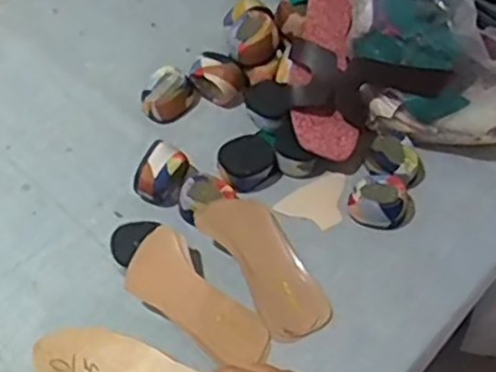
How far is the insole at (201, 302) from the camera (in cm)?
68.5
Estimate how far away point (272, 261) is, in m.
0.697
